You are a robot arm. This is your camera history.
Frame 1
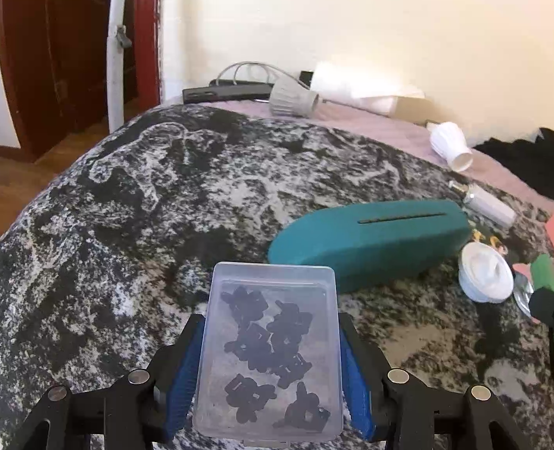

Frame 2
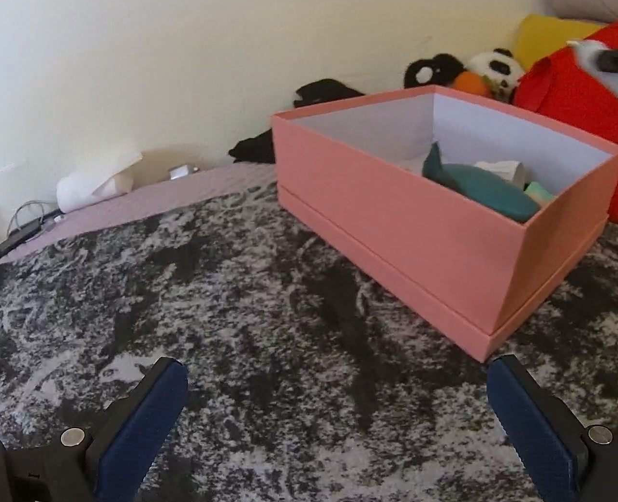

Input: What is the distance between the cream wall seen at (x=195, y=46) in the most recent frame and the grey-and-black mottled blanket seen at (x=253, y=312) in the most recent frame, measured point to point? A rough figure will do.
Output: 53 centimeters
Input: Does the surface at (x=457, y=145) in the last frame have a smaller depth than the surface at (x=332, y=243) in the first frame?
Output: no
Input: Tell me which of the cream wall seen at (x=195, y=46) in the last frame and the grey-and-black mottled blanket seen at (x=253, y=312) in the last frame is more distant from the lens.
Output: the cream wall
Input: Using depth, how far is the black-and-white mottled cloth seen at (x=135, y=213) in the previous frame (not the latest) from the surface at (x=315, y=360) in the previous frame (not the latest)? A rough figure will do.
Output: 20 centimeters
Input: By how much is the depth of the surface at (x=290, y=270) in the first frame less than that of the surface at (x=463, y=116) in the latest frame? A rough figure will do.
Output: 34 centimeters
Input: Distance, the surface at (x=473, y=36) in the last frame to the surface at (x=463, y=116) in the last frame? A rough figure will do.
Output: 39 centimeters
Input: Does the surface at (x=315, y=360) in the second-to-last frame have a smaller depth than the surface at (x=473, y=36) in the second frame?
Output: yes
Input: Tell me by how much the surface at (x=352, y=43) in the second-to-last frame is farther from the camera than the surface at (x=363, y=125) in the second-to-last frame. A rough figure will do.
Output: 8 centimeters
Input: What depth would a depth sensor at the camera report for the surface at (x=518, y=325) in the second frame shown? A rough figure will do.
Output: 25 centimeters
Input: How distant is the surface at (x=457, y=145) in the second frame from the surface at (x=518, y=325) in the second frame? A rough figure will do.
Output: 34 centimeters
